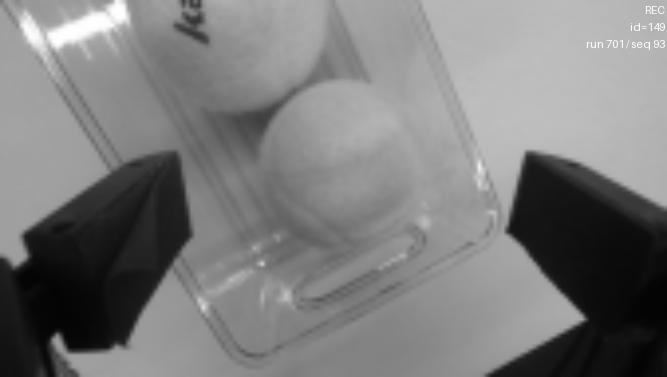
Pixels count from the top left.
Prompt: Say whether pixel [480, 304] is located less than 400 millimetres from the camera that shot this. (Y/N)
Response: Y.

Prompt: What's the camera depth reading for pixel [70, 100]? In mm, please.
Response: 159 millimetres.

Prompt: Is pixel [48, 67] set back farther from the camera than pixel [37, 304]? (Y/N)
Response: Y.

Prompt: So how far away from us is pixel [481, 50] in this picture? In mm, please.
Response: 182 millimetres.

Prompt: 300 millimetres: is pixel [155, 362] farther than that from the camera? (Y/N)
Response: N.

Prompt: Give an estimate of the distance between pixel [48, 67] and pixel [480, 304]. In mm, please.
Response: 248 millimetres.

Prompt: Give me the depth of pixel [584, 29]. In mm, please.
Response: 188 millimetres.

